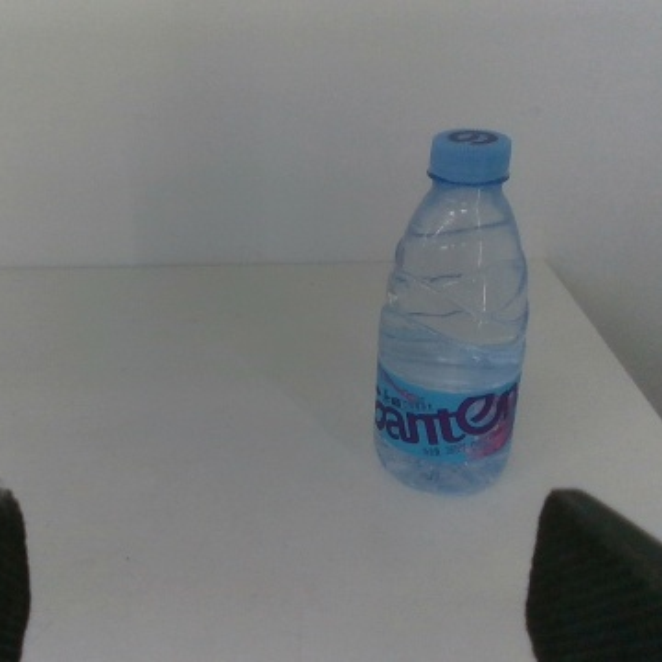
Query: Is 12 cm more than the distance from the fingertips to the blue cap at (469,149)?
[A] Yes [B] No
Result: B
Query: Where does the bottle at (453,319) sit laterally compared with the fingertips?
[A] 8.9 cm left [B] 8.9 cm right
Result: B
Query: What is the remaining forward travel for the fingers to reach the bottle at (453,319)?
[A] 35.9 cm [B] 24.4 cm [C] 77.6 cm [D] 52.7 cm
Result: B
